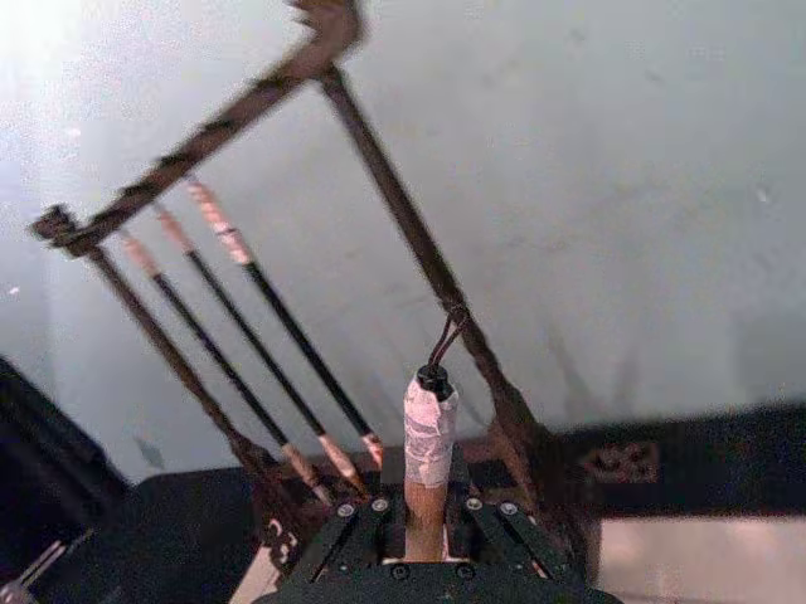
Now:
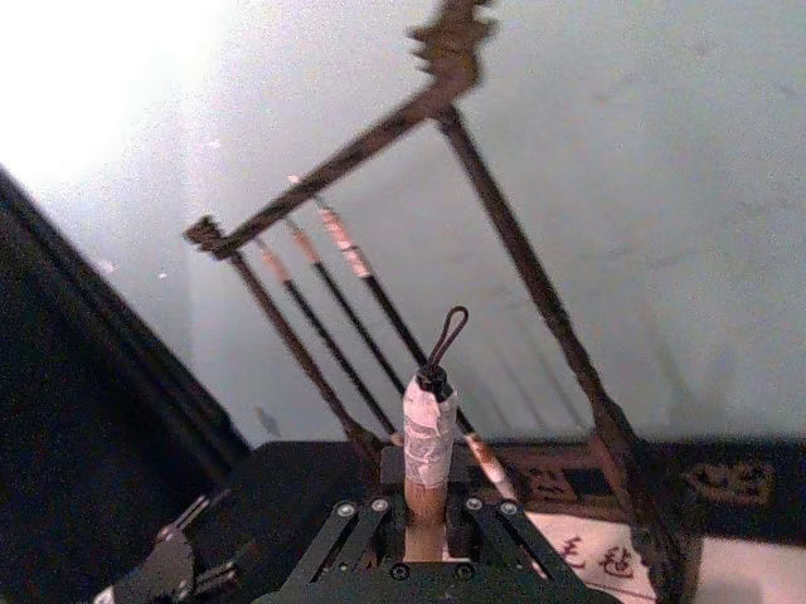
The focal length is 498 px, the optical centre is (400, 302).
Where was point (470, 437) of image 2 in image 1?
[367, 438]
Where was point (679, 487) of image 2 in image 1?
[577, 473]
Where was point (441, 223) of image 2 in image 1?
[332, 216]
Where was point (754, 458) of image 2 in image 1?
[642, 439]
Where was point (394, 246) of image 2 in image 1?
[283, 243]
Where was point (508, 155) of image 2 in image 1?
[398, 141]
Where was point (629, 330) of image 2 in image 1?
[523, 321]
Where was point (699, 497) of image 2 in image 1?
[595, 481]
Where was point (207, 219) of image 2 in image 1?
[59, 209]
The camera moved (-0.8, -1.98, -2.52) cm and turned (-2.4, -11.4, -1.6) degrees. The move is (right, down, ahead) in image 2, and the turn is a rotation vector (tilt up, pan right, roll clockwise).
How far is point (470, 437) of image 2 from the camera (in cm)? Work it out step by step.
Same point in image 1: (367, 438)
Lens distortion: small
Corrected for the turn = (367, 438) rotated by (2.4, 11.4, 1.6) degrees = (463, 417)
Disparity in y = 417 - 437 = -20 px
Pixels from centre = 417 - 302 = 115 px
Depth = (focal length * move down - pixels from centre * move ahead) / disparity = (498 * (-1.98) - 115 * (-2.52)) / (-20) = (-986.04 - (-289.8)) / (-20) = -696.24 / (-20) = 34.8 cm
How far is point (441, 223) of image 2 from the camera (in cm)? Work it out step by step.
Same point in image 1: (332, 216)
Lens distortion: small
Corrected for the turn = (332, 216) rotated by (2.4, 11.4, 1.6) degrees = (434, 194)
Disparity in y = 194 - 223 = -29 px
Pixels from centre = 194 - 302 = -108 px
Depth = (focal length * move down - pixels from centre * move ahead) / disparity = (498 * (-1.98) - (-108) * (-2.52)) / (-29) = (-986.04 - 272.16) / (-29) = -1258.2 / (-29) = 43.4 cm
